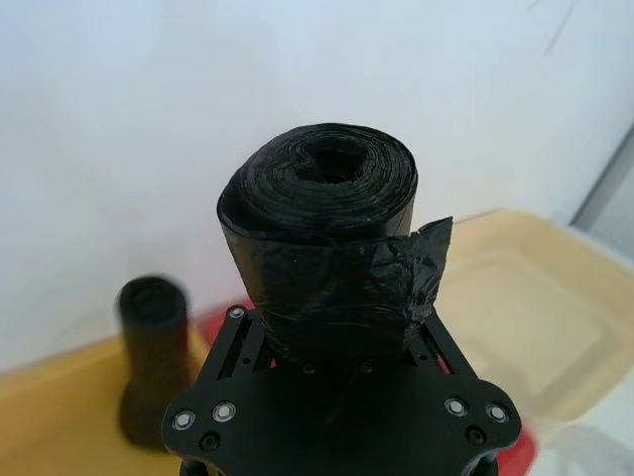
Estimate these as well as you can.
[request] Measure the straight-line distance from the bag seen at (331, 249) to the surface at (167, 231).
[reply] About 240 millimeters apart.
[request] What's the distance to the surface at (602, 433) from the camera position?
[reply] Its depth is about 420 millimeters.
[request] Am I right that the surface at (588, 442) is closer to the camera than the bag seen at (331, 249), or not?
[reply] No.
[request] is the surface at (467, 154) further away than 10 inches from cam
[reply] Yes.
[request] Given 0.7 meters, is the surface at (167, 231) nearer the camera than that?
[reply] Yes.
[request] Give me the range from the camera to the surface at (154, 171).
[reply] Somewhere near 263 millimeters.
